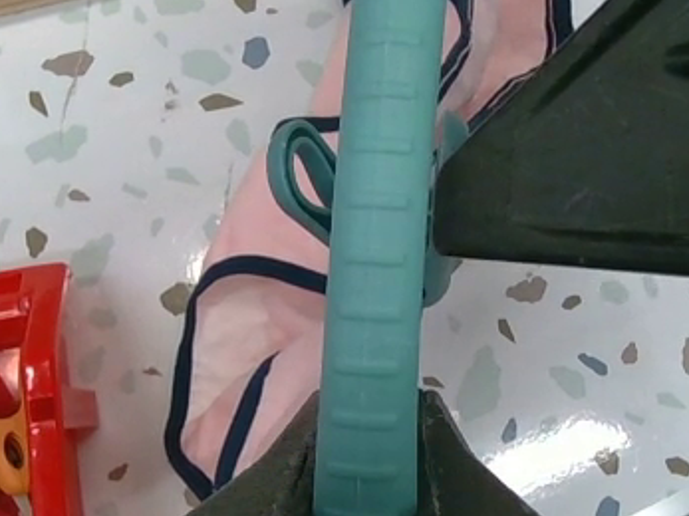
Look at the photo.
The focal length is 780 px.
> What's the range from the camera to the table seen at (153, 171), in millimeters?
348mm
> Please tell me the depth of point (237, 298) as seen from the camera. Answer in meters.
0.304m
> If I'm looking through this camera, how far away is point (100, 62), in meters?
0.354m
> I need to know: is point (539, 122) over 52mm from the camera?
yes
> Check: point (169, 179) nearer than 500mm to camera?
yes
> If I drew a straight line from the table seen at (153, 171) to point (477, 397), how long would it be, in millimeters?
175mm
